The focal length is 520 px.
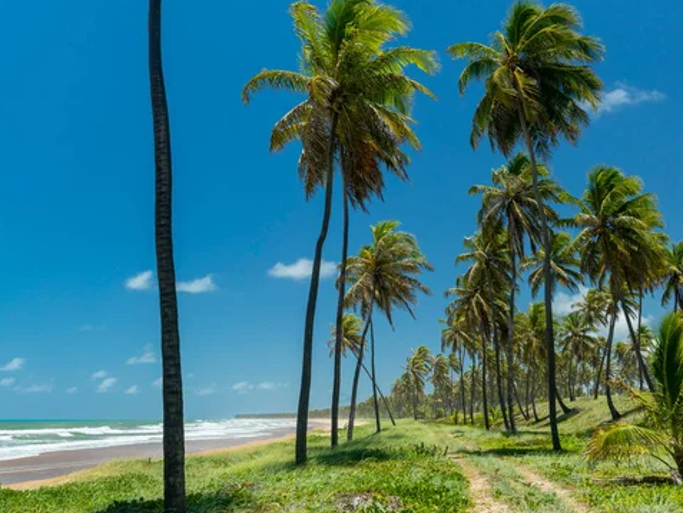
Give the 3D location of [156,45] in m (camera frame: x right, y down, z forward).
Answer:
(-3.40, -3.89, 9.58)

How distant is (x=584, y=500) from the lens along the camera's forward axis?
27.2ft

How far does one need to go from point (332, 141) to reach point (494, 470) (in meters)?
10.7

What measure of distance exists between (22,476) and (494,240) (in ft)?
94.2

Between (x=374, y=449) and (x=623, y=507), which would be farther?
(x=374, y=449)

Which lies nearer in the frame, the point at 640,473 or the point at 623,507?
the point at 623,507

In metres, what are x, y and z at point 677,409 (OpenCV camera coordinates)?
(6.00, 2.71, 9.36)

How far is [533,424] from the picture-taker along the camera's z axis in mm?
45596

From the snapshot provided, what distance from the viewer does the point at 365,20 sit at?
1607 centimetres

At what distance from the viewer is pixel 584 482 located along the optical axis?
9993 millimetres

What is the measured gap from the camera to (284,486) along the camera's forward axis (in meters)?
10.3

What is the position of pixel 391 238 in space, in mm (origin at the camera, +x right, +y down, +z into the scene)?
(2826, -1027, 29469)

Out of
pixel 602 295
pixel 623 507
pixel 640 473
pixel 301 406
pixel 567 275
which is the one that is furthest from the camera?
pixel 602 295

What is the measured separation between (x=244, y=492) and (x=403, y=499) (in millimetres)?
3275

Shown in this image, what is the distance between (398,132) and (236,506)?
13157 millimetres

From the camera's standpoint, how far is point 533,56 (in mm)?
19867

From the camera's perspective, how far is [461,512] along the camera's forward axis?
25.9ft

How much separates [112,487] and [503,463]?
12283mm

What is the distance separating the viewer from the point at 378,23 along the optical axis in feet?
52.8

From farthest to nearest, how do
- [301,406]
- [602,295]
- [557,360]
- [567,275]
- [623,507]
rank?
[557,360], [602,295], [567,275], [301,406], [623,507]

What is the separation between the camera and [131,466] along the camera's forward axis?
81.6ft

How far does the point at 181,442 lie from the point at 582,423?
32.9m
